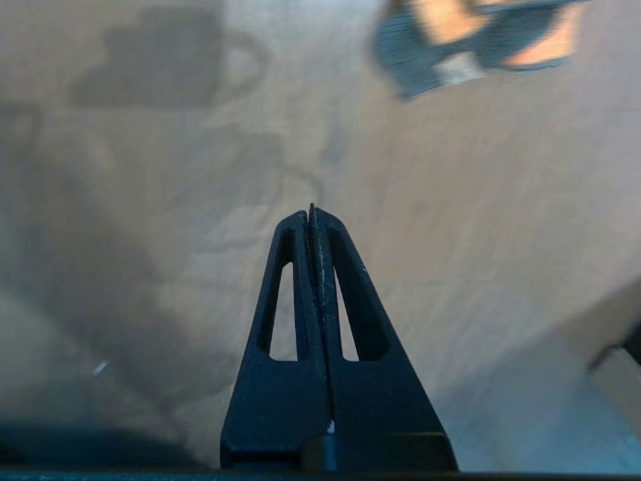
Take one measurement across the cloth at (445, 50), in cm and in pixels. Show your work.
Physical size ≈ 13.7 cm
Opposite edges: (372, 50), (573, 50)
Size in pixels = 573 - 372 = 201 px
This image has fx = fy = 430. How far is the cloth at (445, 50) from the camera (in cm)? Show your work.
Distance = focal length · physical size / size in pixels = 430 · 13.7 / 201 = 29.3 cm
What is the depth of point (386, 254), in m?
0.383
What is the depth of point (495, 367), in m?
0.505
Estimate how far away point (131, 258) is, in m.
0.361
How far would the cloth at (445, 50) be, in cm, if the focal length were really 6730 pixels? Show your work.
Distance = focal length · physical size / size in pixels = 6730 · 13.7 / 201 = 458.7 cm
